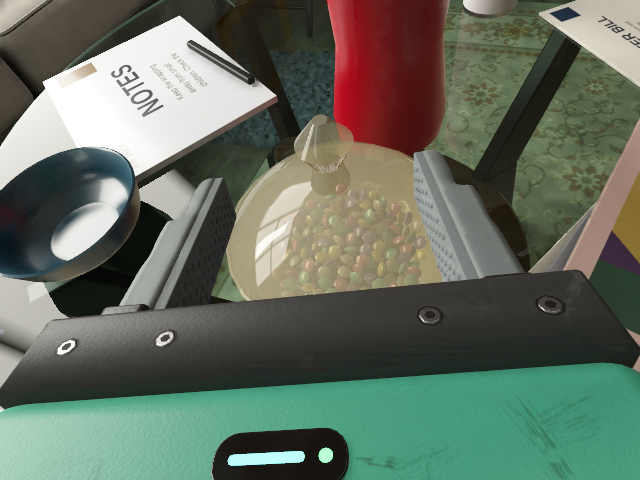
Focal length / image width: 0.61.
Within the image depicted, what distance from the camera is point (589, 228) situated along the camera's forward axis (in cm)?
27.4

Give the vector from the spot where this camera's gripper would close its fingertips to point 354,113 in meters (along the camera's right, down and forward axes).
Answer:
(0.030, -0.089, 0.184)

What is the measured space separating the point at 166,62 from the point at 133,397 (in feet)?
1.771

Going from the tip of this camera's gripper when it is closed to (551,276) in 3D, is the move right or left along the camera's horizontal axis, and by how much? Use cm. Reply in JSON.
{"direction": "right", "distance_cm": 4.4}

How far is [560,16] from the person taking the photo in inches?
17.80

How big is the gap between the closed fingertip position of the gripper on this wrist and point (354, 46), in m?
0.186

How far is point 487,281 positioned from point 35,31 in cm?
111.7

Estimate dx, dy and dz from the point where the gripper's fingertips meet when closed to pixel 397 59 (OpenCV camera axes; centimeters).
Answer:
(5.8, -11.4, 13.5)

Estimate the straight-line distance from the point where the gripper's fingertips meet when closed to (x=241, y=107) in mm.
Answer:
313

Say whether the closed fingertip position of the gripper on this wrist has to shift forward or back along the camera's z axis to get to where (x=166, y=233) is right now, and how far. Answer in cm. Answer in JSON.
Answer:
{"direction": "back", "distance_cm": 3.2}

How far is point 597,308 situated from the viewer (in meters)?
0.067

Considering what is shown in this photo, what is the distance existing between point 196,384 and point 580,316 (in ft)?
0.217

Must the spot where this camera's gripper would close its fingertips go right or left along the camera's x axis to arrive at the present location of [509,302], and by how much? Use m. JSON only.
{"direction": "right", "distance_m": 0.034}

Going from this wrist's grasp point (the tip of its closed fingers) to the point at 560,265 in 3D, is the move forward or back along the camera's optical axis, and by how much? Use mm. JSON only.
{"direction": "forward", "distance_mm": 108}

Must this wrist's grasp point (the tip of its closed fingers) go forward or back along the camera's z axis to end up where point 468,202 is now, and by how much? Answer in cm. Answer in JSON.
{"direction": "back", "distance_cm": 4.4}

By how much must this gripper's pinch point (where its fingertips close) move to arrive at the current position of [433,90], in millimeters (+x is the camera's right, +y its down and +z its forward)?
(95, -103, 168)

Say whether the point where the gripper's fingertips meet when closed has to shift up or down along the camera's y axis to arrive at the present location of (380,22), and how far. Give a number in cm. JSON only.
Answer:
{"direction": "up", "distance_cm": 12.8}

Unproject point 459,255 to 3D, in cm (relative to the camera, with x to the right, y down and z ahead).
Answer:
(3.6, 0.4, 10.3)

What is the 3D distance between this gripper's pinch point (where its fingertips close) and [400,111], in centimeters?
20.0

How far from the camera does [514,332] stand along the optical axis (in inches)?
2.60
